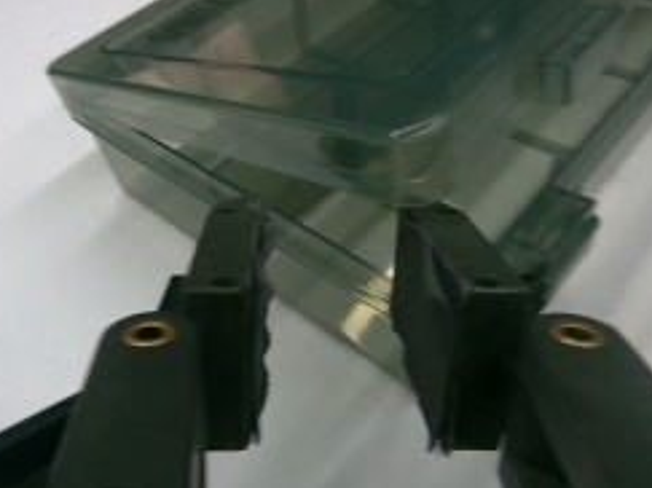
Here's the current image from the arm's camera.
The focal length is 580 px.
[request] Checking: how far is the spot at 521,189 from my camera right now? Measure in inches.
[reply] 7.1 inches
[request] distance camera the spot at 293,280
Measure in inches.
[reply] 5.9 inches
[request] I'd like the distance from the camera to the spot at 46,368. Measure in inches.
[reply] 6.0 inches
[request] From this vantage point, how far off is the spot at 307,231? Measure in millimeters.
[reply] 112 millimeters
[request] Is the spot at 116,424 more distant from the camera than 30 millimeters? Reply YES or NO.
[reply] YES
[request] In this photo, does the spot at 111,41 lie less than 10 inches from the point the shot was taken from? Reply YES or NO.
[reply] YES
